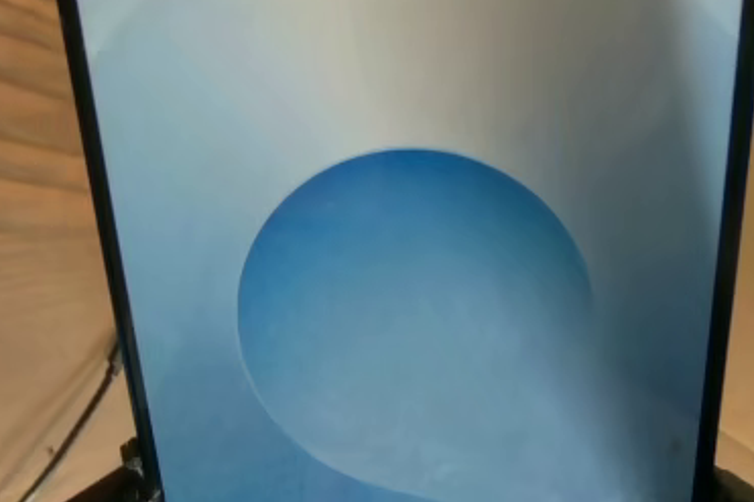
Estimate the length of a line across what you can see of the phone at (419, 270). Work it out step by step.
True span ≈ 7.7 cm
Edge pixels: (108, 270), (734, 270)
Span in the image = 734 - 108 = 626 px
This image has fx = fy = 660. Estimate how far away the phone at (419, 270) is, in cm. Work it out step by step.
Depth = focal length * true span / span in the image = 660 * 7.7 / 626 = 8.1 cm
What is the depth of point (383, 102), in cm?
7.6
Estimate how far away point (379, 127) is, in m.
0.076
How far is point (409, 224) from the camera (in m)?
0.080
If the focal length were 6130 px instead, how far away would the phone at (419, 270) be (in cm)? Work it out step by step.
Depth = focal length * true span / span in the image = 6130 * 7.7 / 626 = 75.4 cm
